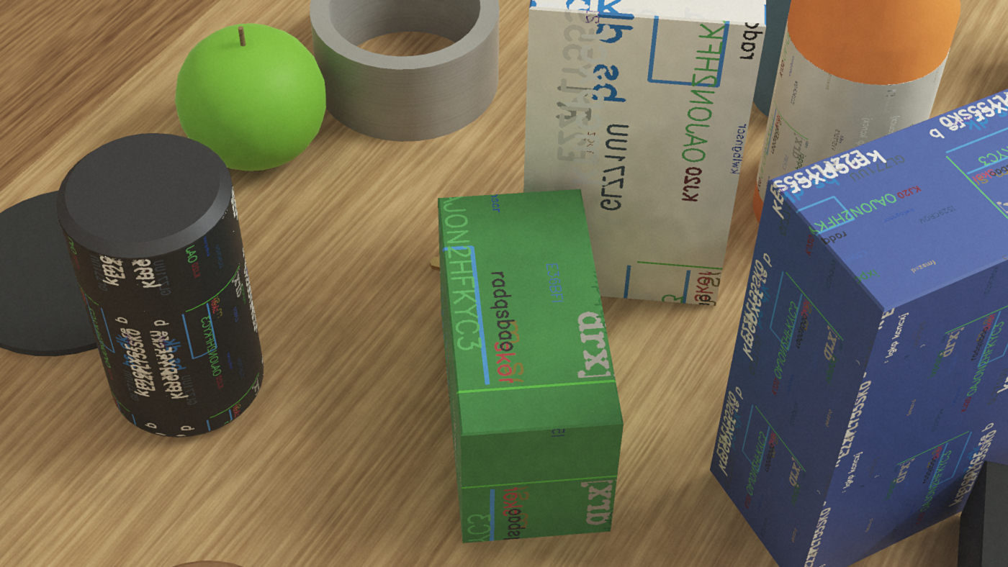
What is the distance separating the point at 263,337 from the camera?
690mm

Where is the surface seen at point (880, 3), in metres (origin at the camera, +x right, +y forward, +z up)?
(0.152, 0.619, 0.113)

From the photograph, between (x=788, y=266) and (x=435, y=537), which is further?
(x=435, y=537)

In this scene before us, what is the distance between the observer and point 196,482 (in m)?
0.64

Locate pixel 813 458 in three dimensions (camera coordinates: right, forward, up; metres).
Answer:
(0.112, 0.555, -0.063)

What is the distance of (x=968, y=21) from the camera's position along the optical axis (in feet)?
2.75

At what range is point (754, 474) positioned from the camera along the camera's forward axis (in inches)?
23.84

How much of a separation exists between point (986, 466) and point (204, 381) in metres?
0.31

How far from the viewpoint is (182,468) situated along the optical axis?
64.3 centimetres

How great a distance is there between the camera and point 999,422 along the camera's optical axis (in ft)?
1.92

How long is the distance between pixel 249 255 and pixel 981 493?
0.34 m

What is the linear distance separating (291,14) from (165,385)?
28.7 centimetres

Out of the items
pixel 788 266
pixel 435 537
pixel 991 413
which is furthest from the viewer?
pixel 435 537

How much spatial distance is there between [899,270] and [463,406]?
0.17 metres

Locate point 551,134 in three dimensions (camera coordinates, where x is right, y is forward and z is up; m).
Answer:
(0.019, 0.633, 0.062)

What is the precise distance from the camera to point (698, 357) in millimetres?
685

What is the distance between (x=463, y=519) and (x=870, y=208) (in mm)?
207

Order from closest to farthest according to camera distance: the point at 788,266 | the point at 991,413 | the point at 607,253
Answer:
1. the point at 788,266
2. the point at 991,413
3. the point at 607,253

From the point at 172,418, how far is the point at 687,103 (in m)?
0.25

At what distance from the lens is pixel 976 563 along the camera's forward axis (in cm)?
57.6

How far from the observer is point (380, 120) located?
764 mm

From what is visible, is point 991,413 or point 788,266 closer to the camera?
point 788,266

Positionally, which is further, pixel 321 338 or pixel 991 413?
pixel 321 338
